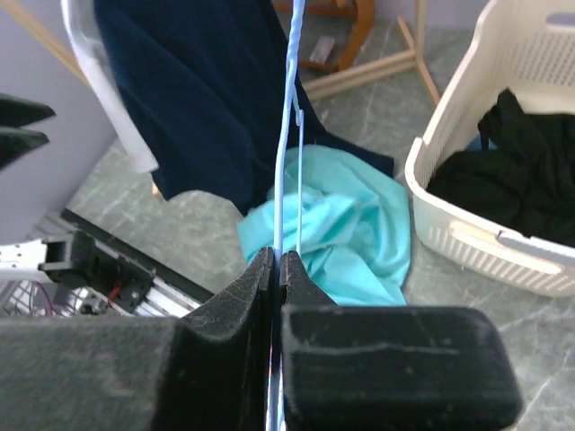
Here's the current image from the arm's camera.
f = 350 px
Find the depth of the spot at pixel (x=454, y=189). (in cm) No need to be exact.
53 centimetres.

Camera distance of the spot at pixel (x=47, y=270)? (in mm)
573 millimetres.

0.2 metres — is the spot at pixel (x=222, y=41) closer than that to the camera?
No.

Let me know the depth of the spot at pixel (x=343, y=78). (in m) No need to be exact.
0.72 metres.

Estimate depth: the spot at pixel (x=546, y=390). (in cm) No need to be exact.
45 centimetres.

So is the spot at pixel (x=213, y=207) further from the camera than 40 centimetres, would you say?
Yes.

